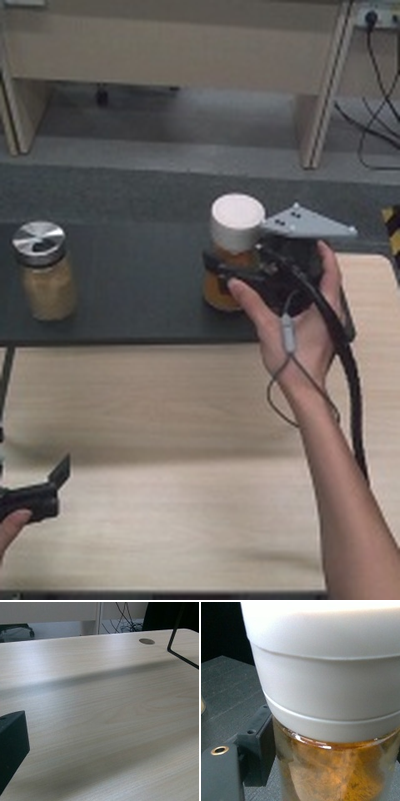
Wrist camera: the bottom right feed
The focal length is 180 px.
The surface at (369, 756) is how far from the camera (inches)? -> 2.5 in
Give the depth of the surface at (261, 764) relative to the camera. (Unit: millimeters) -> 77 mm
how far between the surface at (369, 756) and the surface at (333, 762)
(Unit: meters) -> 0.013 m
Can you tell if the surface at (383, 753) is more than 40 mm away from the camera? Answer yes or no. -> yes
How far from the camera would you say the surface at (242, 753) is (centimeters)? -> 7.5 cm
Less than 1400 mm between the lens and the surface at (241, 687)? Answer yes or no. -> yes
